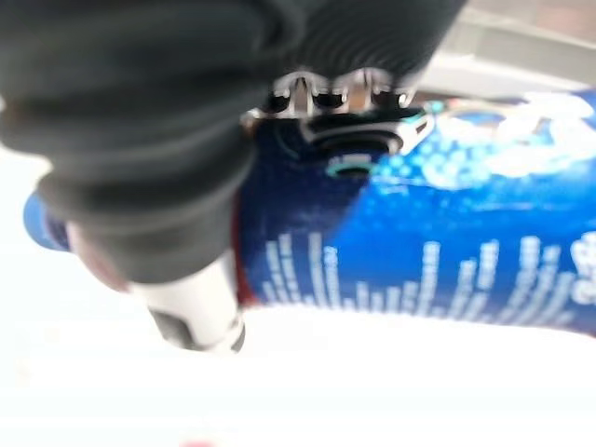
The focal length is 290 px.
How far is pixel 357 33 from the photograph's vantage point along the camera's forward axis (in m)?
0.06

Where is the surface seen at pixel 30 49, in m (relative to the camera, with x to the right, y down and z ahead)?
(-0.035, -0.026, 0.040)

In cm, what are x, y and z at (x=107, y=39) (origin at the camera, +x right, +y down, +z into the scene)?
(-2.4, -2.7, 3.9)

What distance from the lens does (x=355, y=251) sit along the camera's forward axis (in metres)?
0.08

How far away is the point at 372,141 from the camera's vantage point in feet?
0.25

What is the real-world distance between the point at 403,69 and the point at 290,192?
0.143 feet

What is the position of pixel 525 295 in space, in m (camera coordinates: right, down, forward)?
(0.062, 0.015, 0.075)

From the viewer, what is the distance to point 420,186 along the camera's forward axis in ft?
0.24

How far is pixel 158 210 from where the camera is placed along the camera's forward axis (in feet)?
0.19

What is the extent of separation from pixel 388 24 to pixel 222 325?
8.6 cm

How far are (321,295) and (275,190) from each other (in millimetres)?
33

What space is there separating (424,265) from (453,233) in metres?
0.01

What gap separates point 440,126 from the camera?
0.08m

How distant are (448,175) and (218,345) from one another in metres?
0.08

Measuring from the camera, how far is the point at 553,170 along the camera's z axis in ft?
0.23

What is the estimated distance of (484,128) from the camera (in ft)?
0.25

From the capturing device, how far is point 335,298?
85mm

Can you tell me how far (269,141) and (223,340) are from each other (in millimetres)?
62
